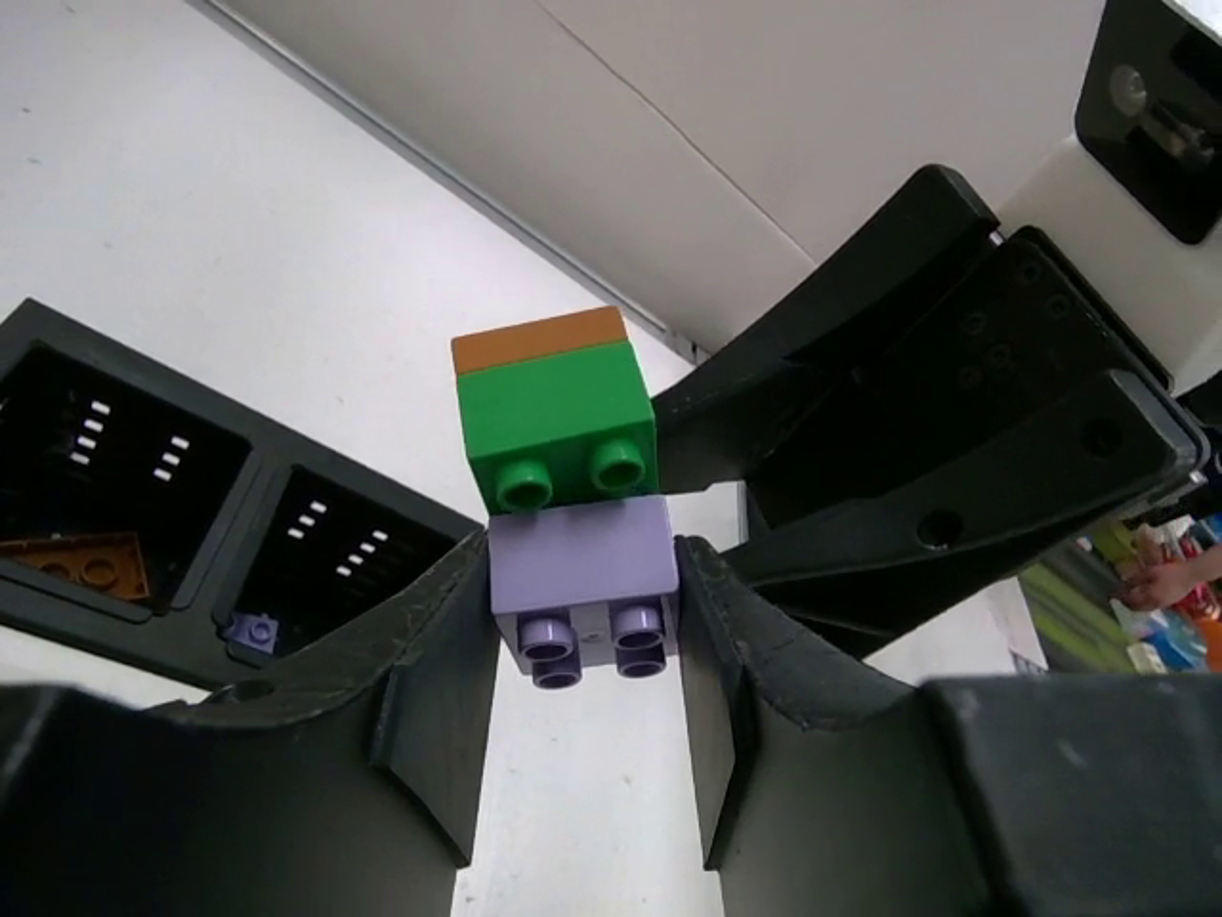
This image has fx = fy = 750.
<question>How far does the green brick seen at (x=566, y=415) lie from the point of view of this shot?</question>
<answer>approx. 12.3 centimetres</answer>
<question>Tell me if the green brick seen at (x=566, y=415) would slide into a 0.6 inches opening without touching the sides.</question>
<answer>no</answer>
